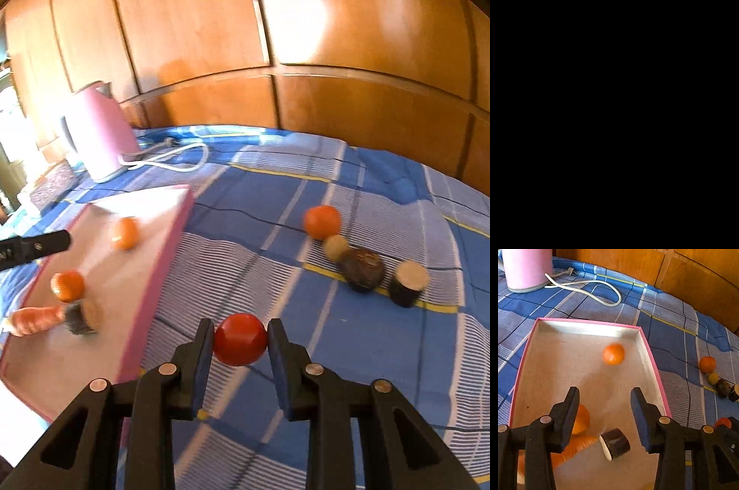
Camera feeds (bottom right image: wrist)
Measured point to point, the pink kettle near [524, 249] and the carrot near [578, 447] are 40.2 centimeters apart.
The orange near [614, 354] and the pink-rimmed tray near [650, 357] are 6.0 centimeters apart.
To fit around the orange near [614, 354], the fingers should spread 3.4 centimeters.
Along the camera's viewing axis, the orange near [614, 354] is 22.0 centimeters out.
